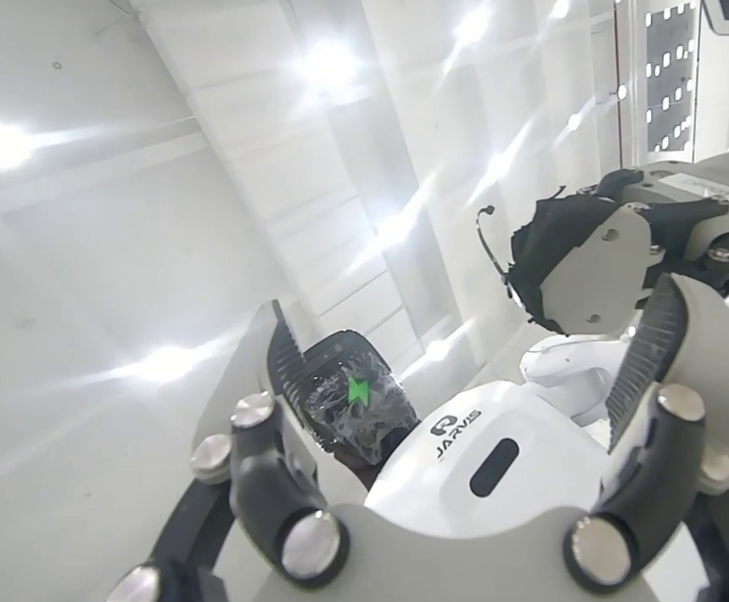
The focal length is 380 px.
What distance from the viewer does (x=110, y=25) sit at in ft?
12.072

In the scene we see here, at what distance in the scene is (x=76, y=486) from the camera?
3662mm

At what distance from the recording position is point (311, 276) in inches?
193.11

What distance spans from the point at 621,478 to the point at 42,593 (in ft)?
14.994

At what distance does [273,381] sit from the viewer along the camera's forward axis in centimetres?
10.4

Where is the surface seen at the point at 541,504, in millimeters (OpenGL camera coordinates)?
(166, -191, -334)

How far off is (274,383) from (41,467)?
4.238 meters

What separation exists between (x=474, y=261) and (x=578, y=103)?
349.3 centimetres

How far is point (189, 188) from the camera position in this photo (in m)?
4.161

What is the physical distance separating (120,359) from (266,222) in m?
1.808

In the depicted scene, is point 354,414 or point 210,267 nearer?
point 354,414

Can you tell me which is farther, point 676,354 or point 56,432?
point 56,432

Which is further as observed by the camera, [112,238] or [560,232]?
[112,238]

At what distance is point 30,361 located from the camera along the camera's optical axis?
3.511 meters

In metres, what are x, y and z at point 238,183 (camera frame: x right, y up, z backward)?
(-1.259, 1.269, -4.422)

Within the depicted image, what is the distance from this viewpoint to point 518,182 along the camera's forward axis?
5616 millimetres

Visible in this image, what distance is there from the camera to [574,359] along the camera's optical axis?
48.8 centimetres
